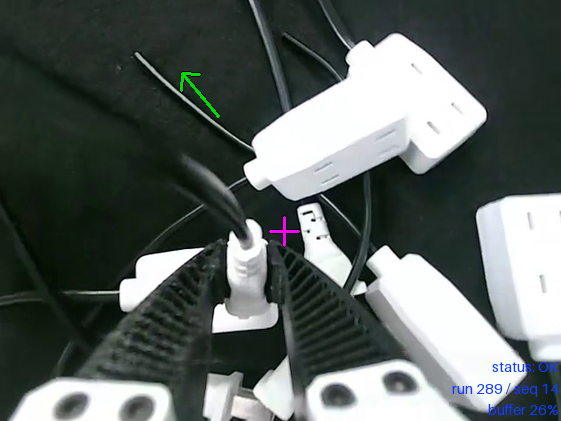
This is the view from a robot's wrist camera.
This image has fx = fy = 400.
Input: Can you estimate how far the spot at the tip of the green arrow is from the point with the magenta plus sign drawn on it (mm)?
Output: 80 millimeters.
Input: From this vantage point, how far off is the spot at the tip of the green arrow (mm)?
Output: 169 millimeters.
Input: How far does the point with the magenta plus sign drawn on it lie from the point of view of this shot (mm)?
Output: 157 millimeters.
